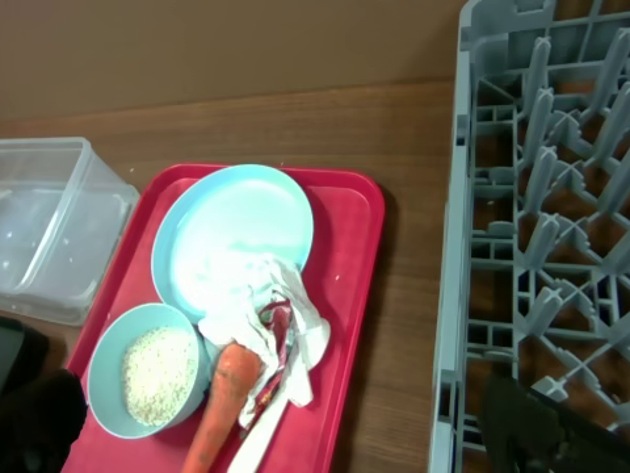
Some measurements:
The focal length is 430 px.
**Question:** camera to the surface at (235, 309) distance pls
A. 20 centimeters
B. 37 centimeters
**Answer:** B

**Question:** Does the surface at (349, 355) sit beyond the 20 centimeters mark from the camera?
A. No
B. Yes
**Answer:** B

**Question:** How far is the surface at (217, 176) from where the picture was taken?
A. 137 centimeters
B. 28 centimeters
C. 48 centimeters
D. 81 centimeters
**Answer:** C

